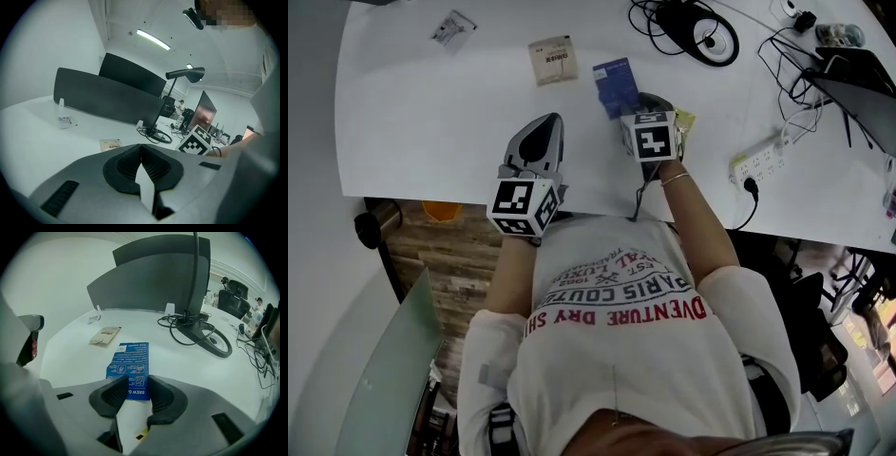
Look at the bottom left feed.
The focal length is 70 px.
How far do you reckon the spot at pixel x=122, y=370 is from the spot at pixel x=153, y=400, in centimetres? Round it.

around 8 cm

I'd like to know the distance between the spot at pixel x=137, y=331 and the blue packet seen at x=130, y=361. I need it in centimetres. Round it.

around 11 cm

Find the depth of the blue packet seen at x=130, y=361. I need it in centimetres. Round it.

around 13 cm

